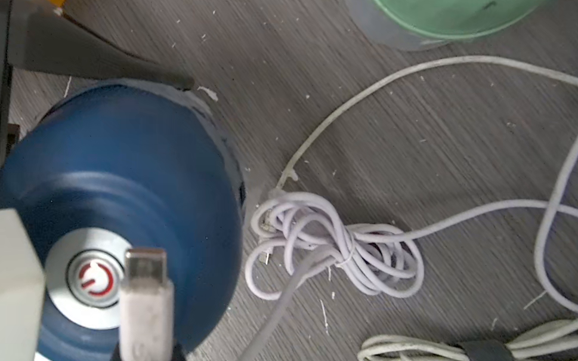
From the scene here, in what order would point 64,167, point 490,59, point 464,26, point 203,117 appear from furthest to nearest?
point 490,59 > point 464,26 > point 203,117 > point 64,167

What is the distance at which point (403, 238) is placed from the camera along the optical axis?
29.1 cm

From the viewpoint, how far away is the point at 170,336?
8.0 cm

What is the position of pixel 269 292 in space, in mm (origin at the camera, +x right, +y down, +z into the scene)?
(-17, 70, 291)

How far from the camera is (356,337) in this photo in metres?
0.298

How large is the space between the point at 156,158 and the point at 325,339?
0.225 metres

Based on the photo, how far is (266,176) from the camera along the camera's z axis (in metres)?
0.284

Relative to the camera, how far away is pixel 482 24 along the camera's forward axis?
210mm

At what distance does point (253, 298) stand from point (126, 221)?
201 millimetres

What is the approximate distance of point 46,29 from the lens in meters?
0.112

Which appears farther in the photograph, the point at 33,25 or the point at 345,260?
the point at 345,260

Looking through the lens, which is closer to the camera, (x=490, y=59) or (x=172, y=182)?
(x=172, y=182)

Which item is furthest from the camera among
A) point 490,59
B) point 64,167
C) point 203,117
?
point 490,59

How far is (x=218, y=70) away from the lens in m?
0.276

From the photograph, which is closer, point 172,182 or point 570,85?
point 172,182

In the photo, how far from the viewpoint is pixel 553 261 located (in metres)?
0.302

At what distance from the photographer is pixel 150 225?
102mm

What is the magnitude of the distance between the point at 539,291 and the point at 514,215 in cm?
4.3

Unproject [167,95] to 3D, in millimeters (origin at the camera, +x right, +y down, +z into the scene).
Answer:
(-39, -26, 124)

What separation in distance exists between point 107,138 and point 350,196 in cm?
20.9

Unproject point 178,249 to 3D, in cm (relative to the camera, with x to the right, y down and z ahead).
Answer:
(-2.9, 1.7, 10.6)

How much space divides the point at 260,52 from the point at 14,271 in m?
0.230

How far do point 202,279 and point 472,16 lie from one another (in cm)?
16.1
